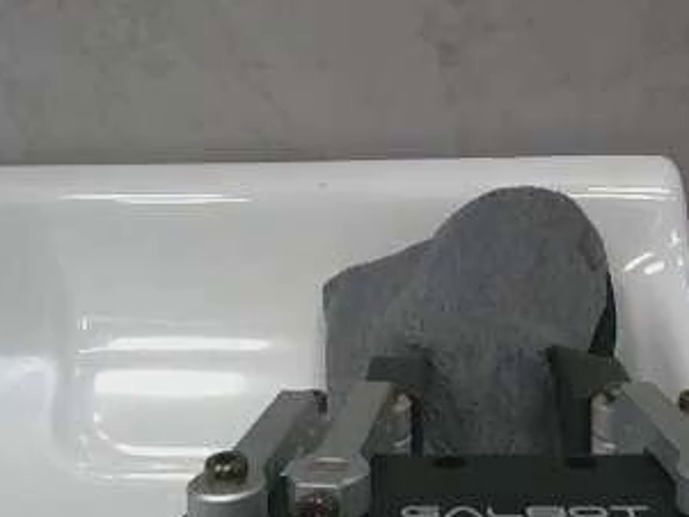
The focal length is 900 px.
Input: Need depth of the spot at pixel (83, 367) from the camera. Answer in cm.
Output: Approximately 33.1 cm
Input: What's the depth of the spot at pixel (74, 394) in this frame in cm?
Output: Approximately 33.0 cm
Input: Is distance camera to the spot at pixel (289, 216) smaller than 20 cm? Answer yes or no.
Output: No
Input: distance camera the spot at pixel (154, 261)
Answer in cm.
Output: Approximately 32.2 cm
